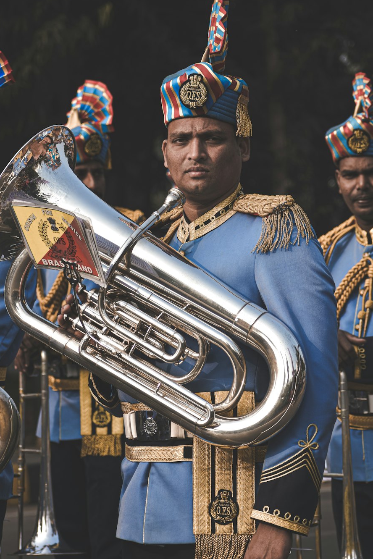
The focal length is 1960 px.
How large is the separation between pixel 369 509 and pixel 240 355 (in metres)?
3.63

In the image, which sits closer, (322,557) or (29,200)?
(29,200)

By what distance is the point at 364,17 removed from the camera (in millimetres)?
25793

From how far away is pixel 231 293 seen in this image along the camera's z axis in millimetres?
5269

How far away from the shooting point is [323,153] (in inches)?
1047

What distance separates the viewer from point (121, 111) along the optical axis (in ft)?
78.4

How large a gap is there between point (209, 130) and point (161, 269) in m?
0.66

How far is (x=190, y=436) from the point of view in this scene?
5441 mm

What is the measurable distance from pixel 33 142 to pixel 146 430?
3.03 feet

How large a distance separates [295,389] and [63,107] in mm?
17968

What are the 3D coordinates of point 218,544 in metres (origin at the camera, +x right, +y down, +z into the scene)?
(0.09, 0.71, 5.24)

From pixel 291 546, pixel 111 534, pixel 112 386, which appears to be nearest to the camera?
pixel 291 546

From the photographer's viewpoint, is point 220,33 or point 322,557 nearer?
point 220,33

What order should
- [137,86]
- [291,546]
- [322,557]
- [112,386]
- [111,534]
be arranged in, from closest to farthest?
[291,546], [112,386], [111,534], [322,557], [137,86]

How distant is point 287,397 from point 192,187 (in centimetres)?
98

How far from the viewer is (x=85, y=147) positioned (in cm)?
1064

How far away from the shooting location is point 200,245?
5809 millimetres

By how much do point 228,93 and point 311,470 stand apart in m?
1.33

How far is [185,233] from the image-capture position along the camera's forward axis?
236 inches

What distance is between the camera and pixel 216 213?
5.88 meters

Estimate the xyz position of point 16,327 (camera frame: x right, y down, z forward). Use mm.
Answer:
(-577, 164, 6651)

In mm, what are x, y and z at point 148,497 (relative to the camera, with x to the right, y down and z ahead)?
(-105, 610, 5492)

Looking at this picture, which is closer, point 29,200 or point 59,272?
point 29,200
